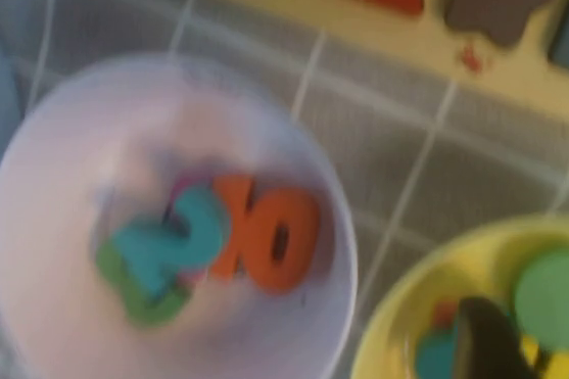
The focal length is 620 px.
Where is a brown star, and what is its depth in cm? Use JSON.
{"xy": [499, 3], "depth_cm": 19.6}
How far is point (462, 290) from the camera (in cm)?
22.3
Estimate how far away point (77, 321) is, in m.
0.23
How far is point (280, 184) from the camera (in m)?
0.22
